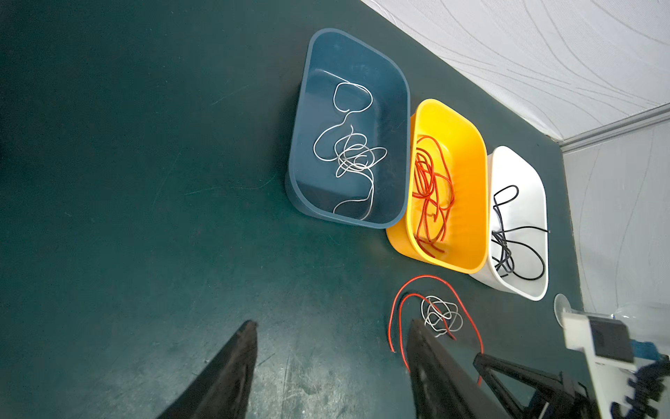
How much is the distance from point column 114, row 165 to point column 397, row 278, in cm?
36.8 cm
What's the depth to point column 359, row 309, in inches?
12.5 in
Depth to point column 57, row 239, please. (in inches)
8.2 in
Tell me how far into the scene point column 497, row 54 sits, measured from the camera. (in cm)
49.8 cm
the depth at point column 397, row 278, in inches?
13.9 in
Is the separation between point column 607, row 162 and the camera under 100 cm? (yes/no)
Yes
